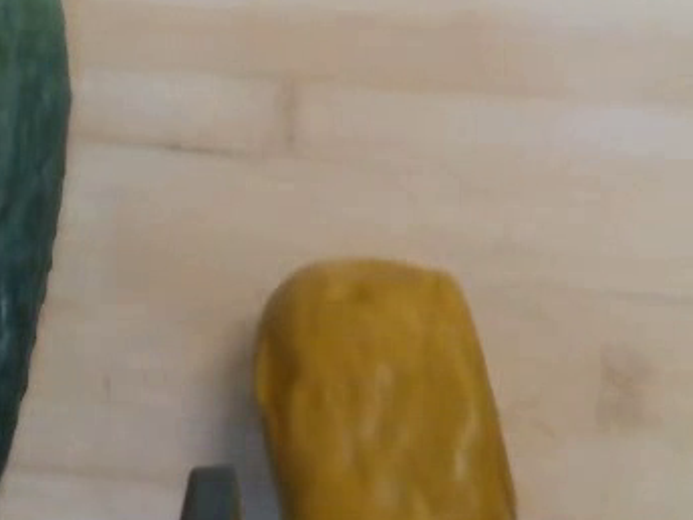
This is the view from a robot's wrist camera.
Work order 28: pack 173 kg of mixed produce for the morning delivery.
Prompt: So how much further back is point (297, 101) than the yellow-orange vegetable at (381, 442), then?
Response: Approximately 8.0 cm

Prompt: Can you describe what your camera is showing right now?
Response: I see a pale wooden surface with a smooth, blunt-ended yellow-orange object on it, running off the bottom of the view. A dark green, bumpy object is partly visible along the left edge. A small dark grey tip, probably part of my gripper, pokes in at the bottom.

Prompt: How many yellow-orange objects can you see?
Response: I can see one yellow-orange object.

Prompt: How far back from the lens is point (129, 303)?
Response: Approximately 33.2 cm

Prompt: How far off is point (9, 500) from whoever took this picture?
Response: Approximately 31.2 cm

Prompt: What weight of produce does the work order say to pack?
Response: 173 kg

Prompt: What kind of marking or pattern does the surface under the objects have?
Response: Light wood grain with plank seams

